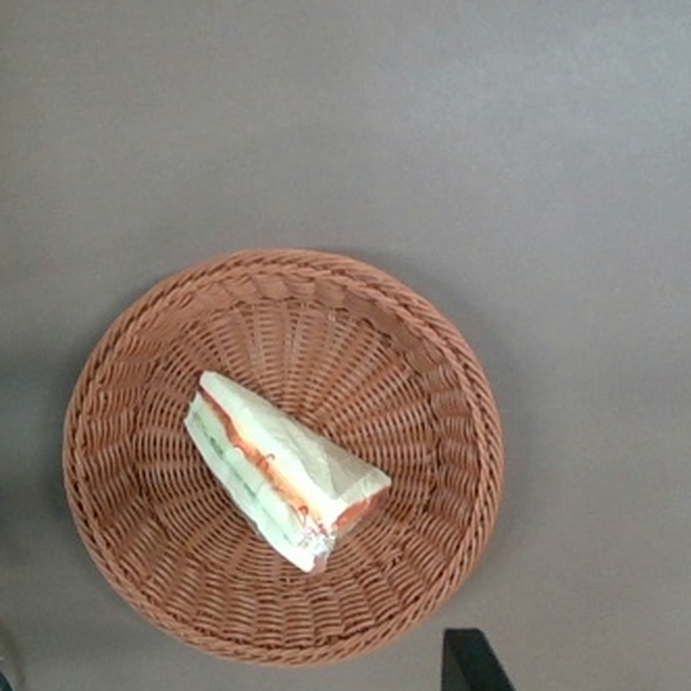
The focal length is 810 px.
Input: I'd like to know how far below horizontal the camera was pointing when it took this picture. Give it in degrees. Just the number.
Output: 80
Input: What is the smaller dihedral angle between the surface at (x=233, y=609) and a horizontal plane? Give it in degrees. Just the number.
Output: 44
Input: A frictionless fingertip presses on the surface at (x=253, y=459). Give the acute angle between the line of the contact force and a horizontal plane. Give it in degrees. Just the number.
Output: 51
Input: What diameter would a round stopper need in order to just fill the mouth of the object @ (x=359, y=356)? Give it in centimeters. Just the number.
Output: 27.6
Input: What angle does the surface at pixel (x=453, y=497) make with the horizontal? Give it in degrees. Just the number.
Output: 54
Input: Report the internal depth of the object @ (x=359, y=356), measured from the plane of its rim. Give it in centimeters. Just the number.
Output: 4.4
